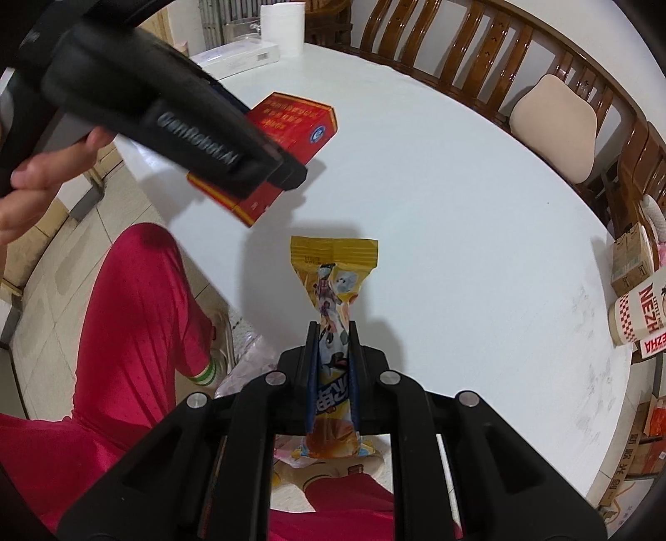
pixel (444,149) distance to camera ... 0.283 m
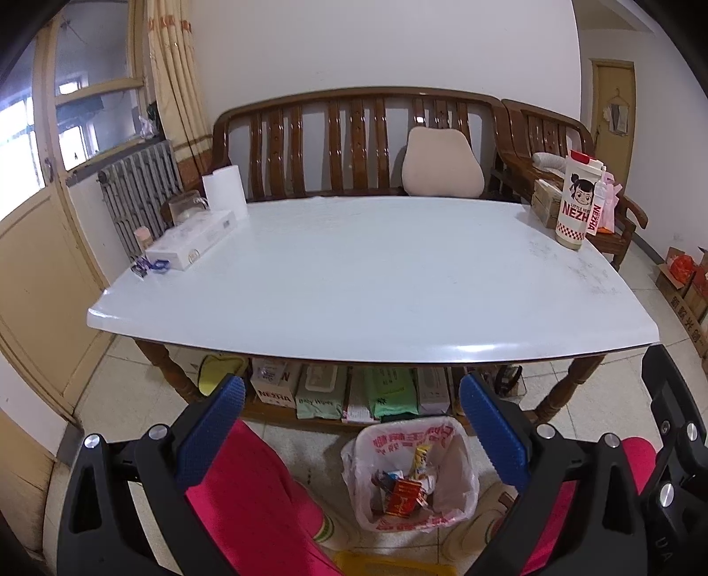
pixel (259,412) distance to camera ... 0.585 m
